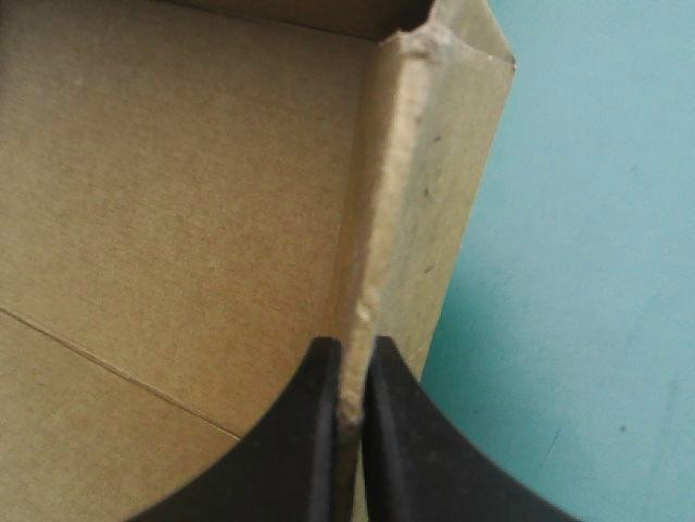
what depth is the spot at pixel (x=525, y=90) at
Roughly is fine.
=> 42 centimeters.
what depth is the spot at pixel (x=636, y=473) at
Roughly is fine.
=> 31 centimeters.
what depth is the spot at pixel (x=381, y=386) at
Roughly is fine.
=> 10 centimeters.
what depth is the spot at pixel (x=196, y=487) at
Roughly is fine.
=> 7 centimeters.
